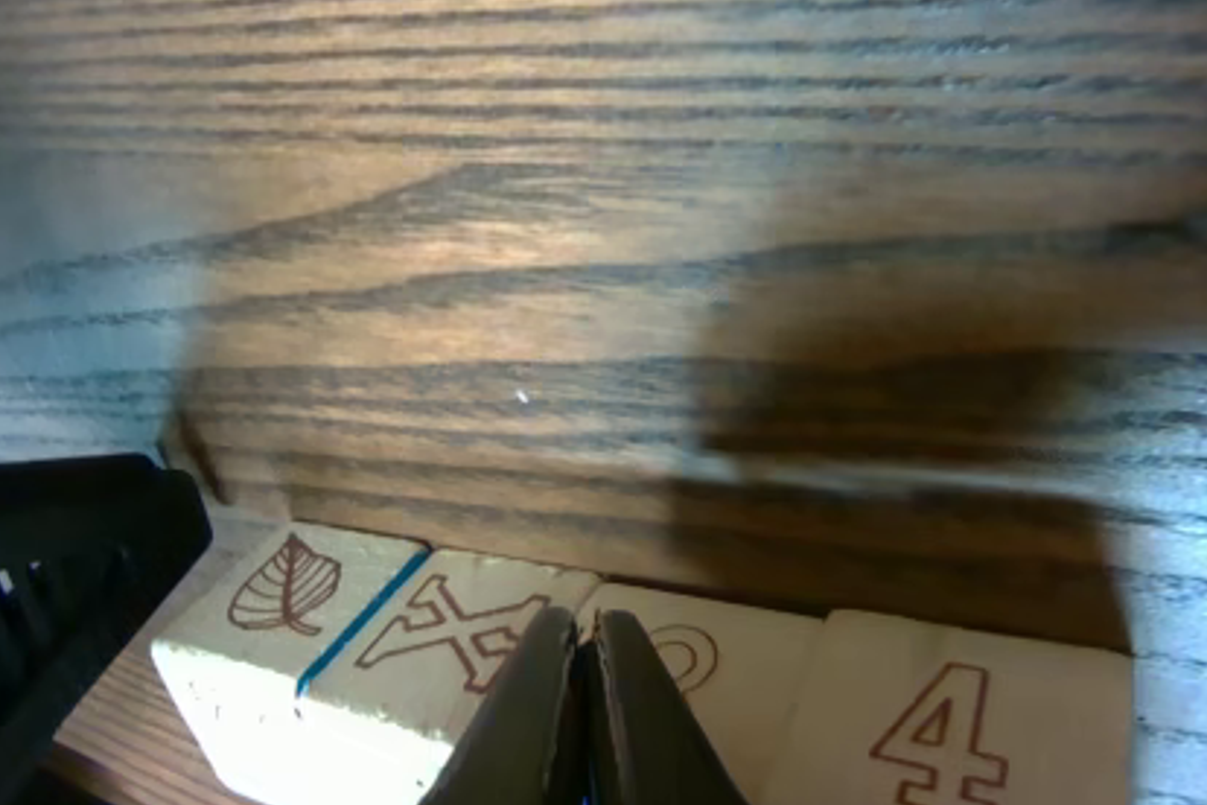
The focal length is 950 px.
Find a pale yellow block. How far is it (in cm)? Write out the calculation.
Position in the image: (960, 727)
Endpoints: (794, 725), (1129, 736)
Apparent size = √((1129 - 794)² + (736 - 725)²) = 335 px
Actual size ≈ 3.0 cm
Distance = focal length · actual size / apparent size = 950 · 3.0 / 335 = 8.5 cm
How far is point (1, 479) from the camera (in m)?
0.143
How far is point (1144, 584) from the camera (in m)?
0.089
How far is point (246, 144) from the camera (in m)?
0.120
